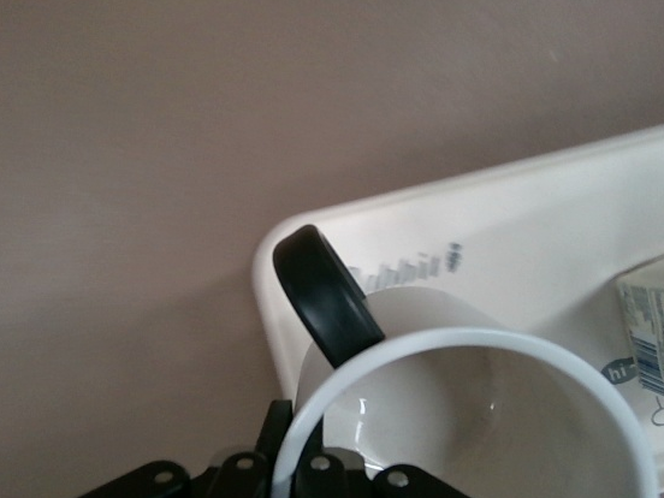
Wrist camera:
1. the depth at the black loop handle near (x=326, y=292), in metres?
Somewhere near 0.12 m.
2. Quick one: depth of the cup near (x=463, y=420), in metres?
0.23 m from the camera.
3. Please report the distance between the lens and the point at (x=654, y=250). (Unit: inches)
I'd estimate 11 in.
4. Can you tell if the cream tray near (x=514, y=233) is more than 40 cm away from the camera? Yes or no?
no
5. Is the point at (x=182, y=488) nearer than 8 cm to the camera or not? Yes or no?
no
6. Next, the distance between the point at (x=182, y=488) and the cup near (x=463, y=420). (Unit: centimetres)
Looks like 16 cm.
